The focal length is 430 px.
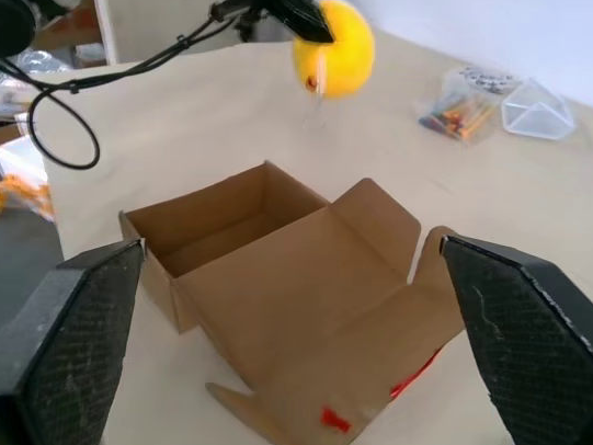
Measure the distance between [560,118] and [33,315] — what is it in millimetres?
695

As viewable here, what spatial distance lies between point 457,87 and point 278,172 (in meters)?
0.472

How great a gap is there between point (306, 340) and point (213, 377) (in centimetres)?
7.2

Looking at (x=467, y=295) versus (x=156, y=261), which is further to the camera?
(x=156, y=261)

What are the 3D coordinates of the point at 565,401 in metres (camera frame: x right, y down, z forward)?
(0.039, 0.026, 0.065)

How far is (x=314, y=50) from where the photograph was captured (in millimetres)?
354

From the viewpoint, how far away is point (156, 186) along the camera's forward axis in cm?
46.5

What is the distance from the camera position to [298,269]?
0.306m

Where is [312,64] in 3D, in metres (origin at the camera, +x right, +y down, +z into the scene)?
(0.014, -0.133, 0.361)

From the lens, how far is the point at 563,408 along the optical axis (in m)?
0.065

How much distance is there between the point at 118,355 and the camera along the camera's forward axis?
0.274ft

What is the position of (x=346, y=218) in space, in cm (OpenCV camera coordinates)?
(3.9, -0.3, 34.4)

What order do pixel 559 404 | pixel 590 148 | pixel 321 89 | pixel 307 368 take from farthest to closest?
pixel 590 148, pixel 321 89, pixel 307 368, pixel 559 404

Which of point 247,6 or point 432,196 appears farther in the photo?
point 432,196

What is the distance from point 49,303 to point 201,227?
310 millimetres

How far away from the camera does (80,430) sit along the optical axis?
6.6cm

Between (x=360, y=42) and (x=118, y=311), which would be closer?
(x=118, y=311)

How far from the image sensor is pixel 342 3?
0.345 meters

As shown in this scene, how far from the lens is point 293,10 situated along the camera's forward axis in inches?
12.98

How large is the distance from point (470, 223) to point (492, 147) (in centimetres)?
18.0

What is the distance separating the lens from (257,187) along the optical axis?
38.8 cm

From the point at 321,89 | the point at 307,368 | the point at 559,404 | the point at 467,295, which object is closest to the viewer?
the point at 559,404

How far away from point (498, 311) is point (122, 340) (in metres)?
0.072
